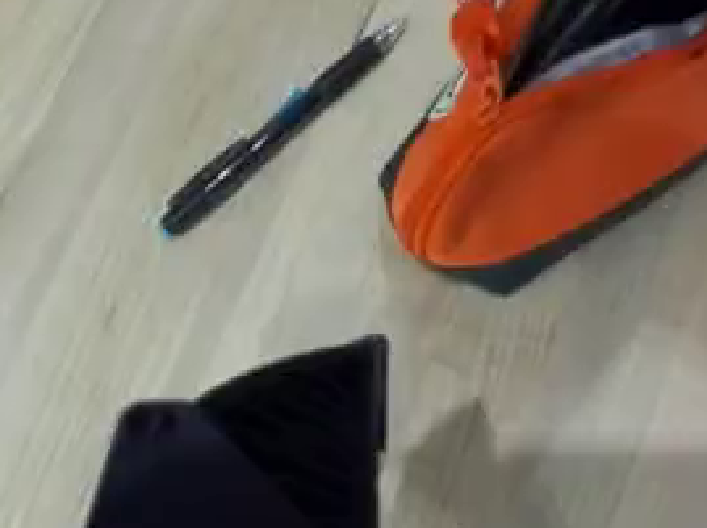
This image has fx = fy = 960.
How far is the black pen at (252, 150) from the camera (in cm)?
43.8
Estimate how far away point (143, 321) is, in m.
0.433
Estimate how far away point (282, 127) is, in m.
0.435
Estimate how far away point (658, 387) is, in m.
0.377
